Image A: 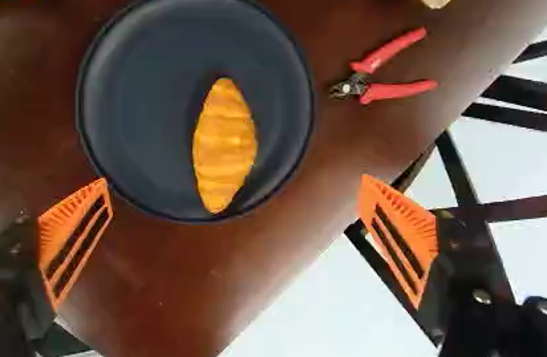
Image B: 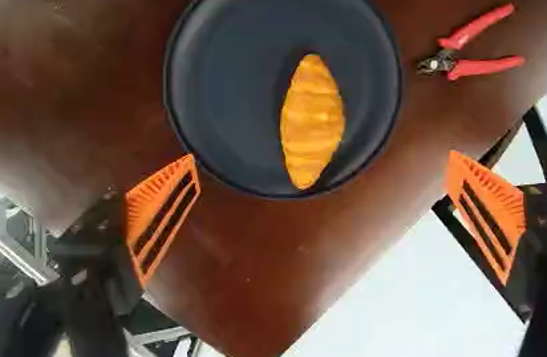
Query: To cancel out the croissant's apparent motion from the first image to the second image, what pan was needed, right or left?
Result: Right
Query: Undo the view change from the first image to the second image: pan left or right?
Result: Right
